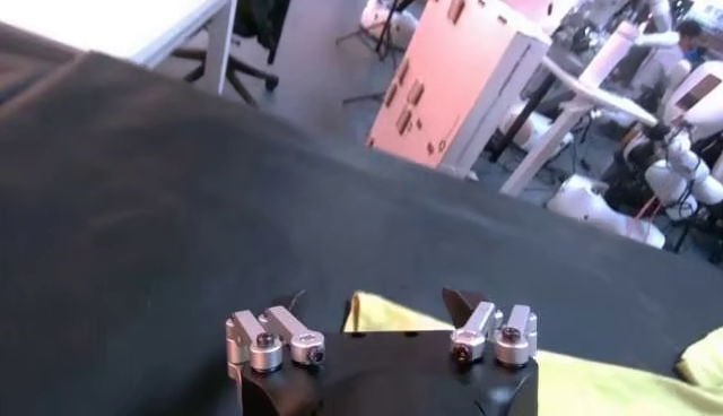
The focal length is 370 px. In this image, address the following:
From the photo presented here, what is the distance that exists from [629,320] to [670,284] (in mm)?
141

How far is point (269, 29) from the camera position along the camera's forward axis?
1.565m

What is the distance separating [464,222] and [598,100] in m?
1.053

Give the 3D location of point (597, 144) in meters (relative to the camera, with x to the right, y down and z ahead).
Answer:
(2.339, -0.645, 3.666)

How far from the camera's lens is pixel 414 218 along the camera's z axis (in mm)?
352

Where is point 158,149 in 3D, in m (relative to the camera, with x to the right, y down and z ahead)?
(-0.160, -0.046, 0.290)

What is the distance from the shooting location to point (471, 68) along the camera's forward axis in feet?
3.525

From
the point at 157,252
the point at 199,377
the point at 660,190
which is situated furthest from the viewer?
the point at 660,190

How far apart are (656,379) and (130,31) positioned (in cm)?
61.4

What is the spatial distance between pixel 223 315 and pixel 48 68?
0.271m

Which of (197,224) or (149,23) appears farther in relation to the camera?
(149,23)

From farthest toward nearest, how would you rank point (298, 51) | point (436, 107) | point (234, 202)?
1. point (298, 51)
2. point (436, 107)
3. point (234, 202)

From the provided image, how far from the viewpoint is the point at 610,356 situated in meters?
0.322

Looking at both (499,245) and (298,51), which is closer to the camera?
(499,245)

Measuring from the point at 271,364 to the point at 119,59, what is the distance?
350 millimetres

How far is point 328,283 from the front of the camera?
0.862ft

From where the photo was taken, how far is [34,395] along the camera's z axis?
6.35 inches

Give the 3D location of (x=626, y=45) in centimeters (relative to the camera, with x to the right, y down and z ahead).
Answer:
(78.6, -48.5, 109.3)

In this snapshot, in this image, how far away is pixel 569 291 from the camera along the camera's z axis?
14.42 inches

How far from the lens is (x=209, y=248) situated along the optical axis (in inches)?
9.68

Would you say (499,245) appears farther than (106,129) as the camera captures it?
Yes

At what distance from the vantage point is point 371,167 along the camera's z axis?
384 millimetres

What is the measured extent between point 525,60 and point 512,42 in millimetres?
69
